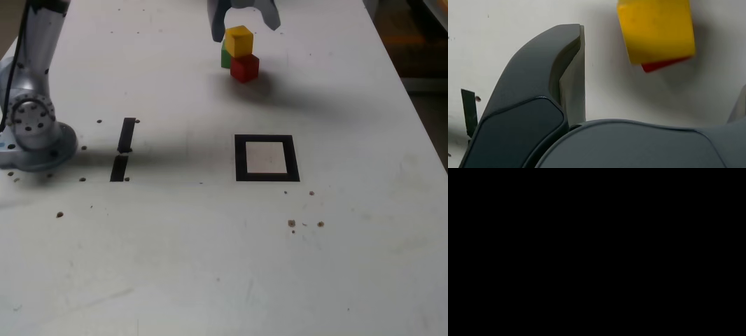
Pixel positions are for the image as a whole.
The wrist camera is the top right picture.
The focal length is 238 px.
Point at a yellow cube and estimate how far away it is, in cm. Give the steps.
Pixel: (656, 29)
Edges: (621, 28), (690, 16)
Size in the image = √((690 − 621)² + (28 − 16)²) = 70 px
Real size ≈ 4.6 cm
Distance = focal length × real size / size in the image = 238 × 4.6 / 70 = 15.6 cm
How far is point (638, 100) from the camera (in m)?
0.26
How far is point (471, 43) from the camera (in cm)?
27.6
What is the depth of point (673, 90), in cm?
24.3
